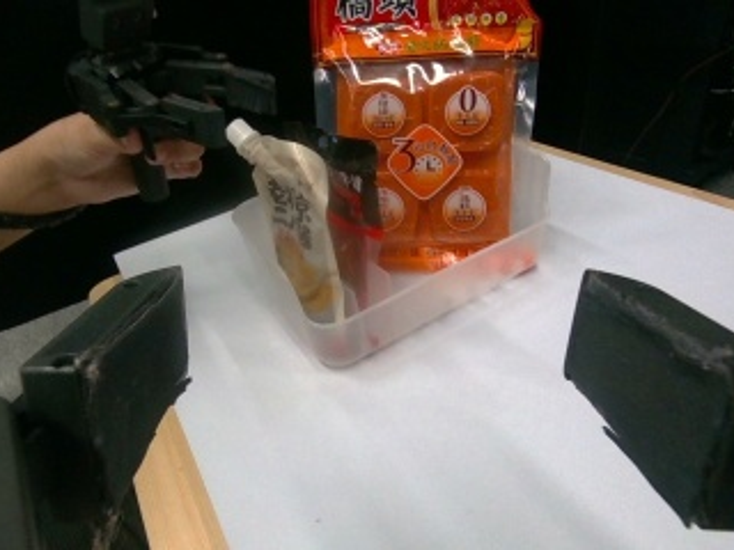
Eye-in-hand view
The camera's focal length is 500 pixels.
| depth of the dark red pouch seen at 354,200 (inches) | 12.8 |
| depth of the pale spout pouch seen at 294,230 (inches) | 13.1 |
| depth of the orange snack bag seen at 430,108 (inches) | 16.2 |
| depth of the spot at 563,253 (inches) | 17.9 |
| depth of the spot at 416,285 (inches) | 14.1 |
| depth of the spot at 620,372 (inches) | 3.1 |
